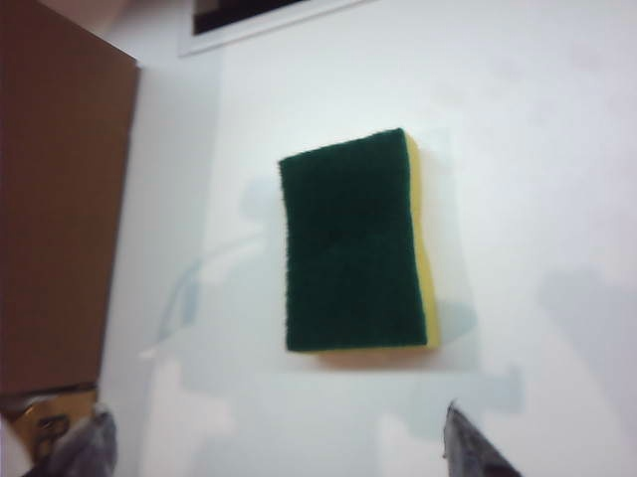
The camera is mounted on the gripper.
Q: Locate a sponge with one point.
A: x=357, y=254
